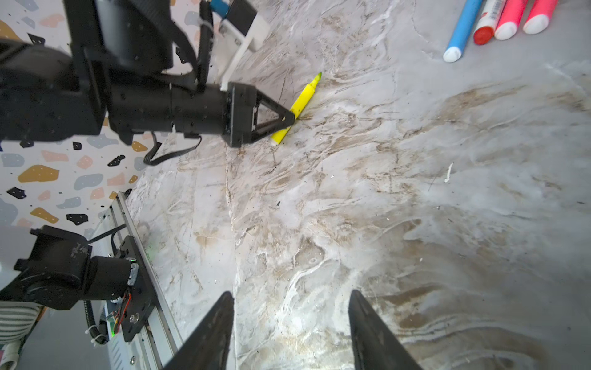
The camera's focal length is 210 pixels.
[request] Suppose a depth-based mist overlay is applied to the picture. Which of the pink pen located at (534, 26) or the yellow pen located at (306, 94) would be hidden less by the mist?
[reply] the pink pen
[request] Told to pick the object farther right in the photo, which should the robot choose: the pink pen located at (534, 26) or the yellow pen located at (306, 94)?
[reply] the pink pen
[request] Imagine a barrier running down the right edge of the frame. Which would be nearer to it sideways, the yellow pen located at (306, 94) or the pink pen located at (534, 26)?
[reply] the pink pen
